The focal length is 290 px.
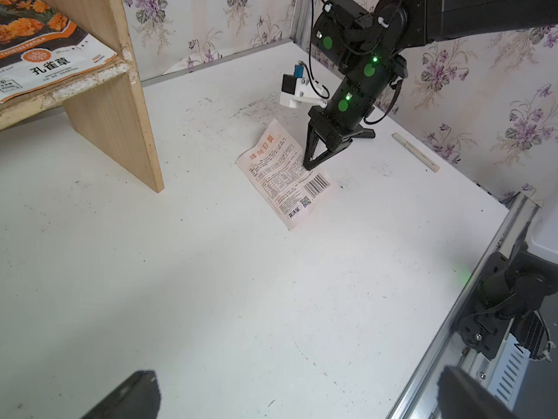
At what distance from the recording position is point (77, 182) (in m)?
0.49

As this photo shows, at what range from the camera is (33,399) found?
12.97 inches

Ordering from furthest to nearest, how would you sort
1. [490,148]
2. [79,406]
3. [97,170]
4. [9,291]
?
[490,148] → [97,170] → [9,291] → [79,406]

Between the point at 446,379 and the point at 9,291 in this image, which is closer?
the point at 446,379

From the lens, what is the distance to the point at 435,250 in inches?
20.65

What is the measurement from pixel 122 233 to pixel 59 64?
0.22m

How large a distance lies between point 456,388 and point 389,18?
38.9 cm

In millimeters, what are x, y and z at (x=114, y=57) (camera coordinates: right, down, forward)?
(-170, -149, 323)

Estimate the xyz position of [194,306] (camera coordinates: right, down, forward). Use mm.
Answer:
(-113, 124, 407)

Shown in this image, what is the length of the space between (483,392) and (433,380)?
0.41 metres

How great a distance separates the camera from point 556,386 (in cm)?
41.6

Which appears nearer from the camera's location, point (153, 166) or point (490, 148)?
point (153, 166)

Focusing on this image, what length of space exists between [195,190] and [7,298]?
0.872ft

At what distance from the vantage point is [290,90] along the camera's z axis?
18.97 inches

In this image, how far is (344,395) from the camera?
0.37 m

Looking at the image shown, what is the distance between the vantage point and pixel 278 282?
44.4 cm

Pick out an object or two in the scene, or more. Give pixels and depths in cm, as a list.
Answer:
- pale stick (416, 153): 66.9 cm
- white seed bag (285, 174): 56.4 cm

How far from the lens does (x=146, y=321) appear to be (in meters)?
0.39
